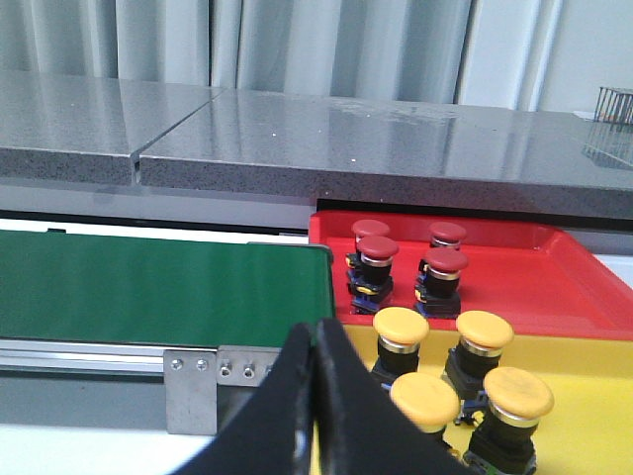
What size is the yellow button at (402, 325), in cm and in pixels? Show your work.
Actual span ≈ 3.7 cm
Edge pixels: (373, 325), (428, 325)
Span in pixels = 428 - 373 = 55 px
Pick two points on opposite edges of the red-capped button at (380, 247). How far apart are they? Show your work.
Actual span ≈ 3.6 cm
Edge pixels: (358, 247), (398, 247)
Span in pixels = 398 - 358 = 40 px
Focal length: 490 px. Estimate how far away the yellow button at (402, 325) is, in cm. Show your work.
Distance from the camera = focal length × actual span / span in pixels = 490 × 3.7 / 55 = 33.0 cm
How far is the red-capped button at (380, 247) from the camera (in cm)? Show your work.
Distance from the camera = focal length × actual span / span in pixels = 490 × 3.6 / 40 = 44.1 cm
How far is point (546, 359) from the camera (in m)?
0.41
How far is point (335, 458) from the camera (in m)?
0.07
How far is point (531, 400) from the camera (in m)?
0.28
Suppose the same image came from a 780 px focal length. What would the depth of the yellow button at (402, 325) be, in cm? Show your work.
Distance from the camera = focal length × actual span / span in pixels = 780 × 3.7 / 55 = 52.5 cm
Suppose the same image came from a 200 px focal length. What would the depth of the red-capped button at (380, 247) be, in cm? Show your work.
Distance from the camera = focal length × actual span / span in pixels = 200 × 3.6 / 40 = 18.0 cm
